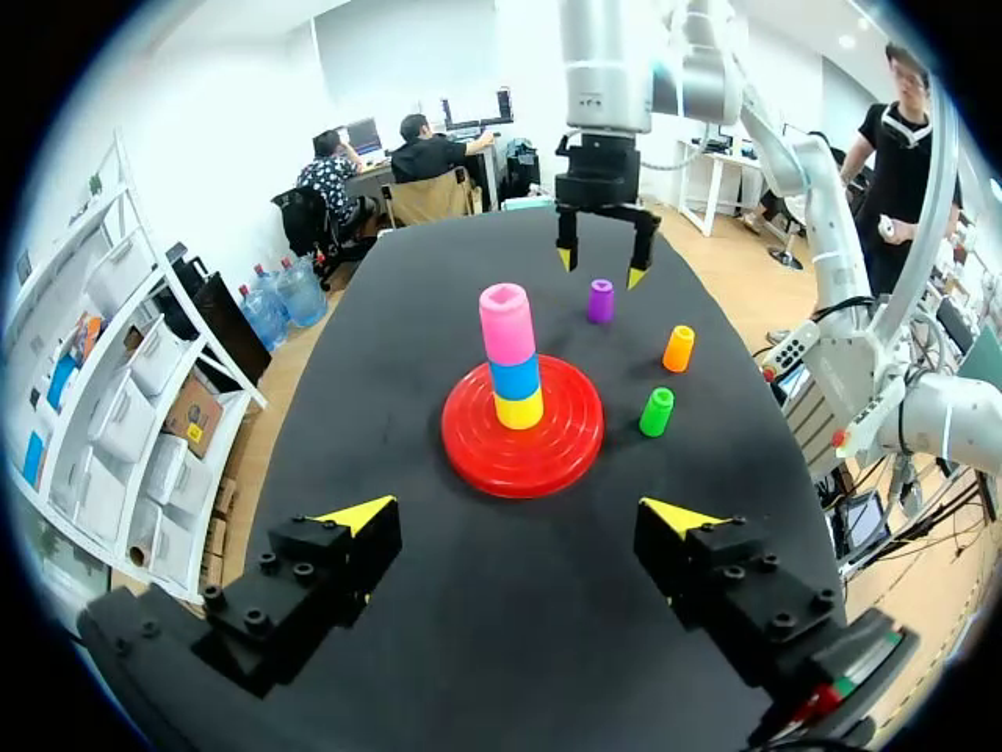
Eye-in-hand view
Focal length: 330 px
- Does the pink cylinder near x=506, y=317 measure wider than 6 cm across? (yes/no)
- no
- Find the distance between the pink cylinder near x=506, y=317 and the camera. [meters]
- 0.234 m
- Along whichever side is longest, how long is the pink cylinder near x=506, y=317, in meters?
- 0.064 m
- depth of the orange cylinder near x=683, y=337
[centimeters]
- 34.5 cm
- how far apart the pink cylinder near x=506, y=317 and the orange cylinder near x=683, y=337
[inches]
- 9.0 in
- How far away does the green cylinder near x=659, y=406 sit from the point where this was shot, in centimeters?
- 29.5 cm
